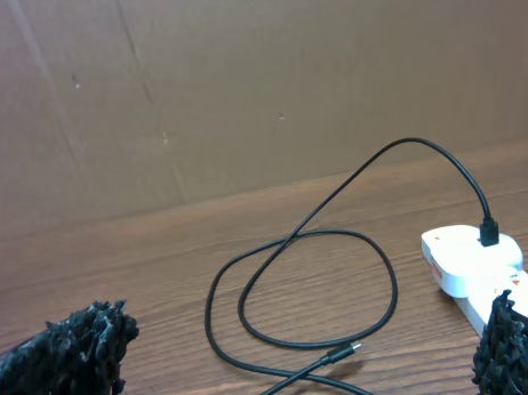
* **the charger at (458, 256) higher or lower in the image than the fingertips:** higher
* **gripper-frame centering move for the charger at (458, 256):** right: 12.8 cm, down: 11.1 cm
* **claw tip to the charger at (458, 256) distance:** 25.4 cm
